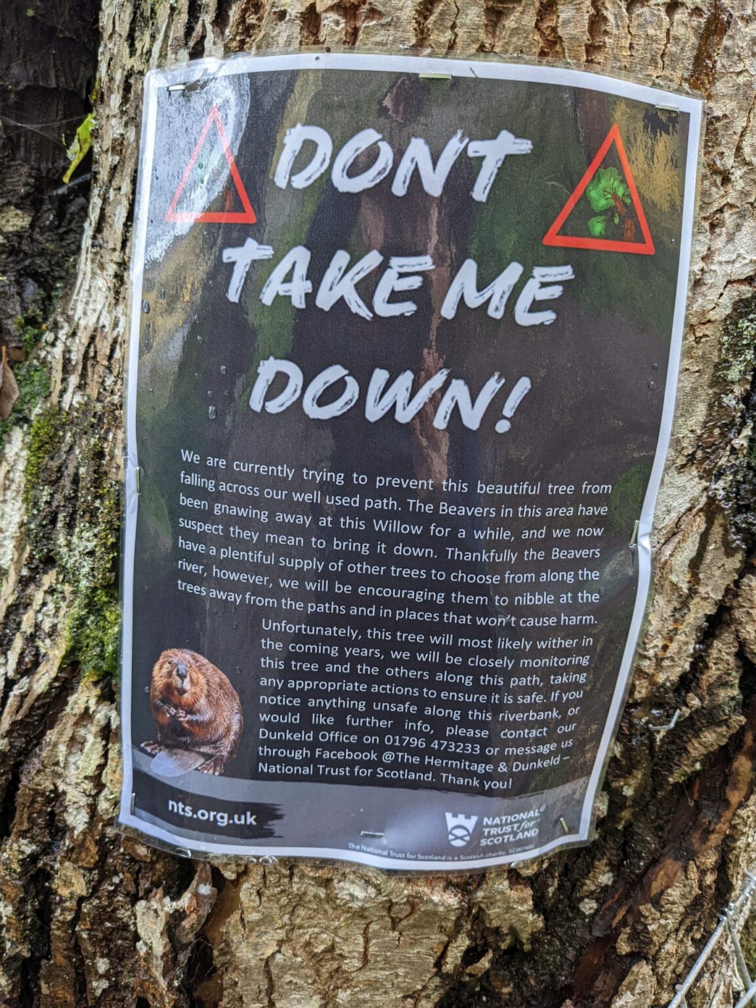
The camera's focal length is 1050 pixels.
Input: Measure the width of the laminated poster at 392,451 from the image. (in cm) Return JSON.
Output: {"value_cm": 20}
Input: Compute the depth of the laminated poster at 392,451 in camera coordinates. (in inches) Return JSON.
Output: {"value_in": 15}
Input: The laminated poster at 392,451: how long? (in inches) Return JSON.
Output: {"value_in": 12}
